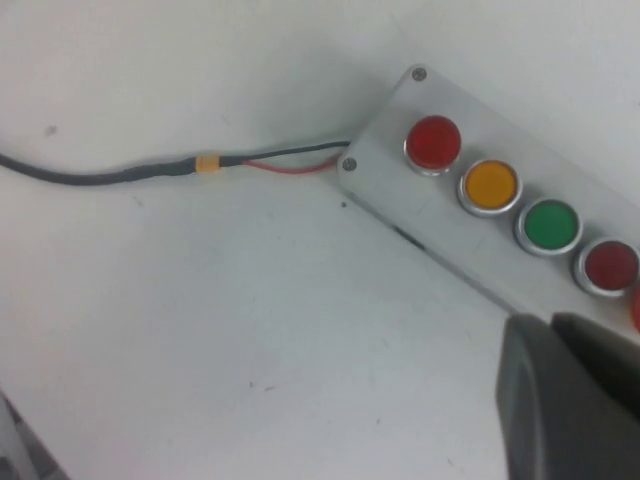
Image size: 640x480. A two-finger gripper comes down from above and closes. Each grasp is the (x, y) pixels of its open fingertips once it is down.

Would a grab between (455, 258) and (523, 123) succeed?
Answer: Yes

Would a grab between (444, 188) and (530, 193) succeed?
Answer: No

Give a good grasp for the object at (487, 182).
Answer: [[464, 232], [511, 148]]

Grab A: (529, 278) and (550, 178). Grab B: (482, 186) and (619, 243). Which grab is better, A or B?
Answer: A

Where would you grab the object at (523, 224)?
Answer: [[525, 294], [563, 163]]

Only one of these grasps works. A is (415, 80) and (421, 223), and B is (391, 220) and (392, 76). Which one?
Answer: A

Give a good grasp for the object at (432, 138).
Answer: [[384, 137], [479, 163]]

